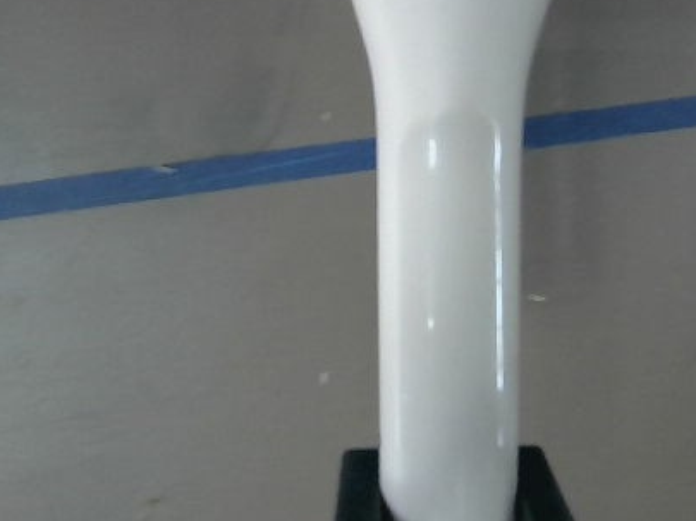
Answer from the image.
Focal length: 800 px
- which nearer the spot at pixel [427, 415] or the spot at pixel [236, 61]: The spot at pixel [427, 415].
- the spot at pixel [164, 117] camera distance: 22.3 cm.
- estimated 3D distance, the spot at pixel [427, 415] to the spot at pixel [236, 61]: 12.5 cm.
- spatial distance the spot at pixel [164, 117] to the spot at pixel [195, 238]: 3.7 cm.
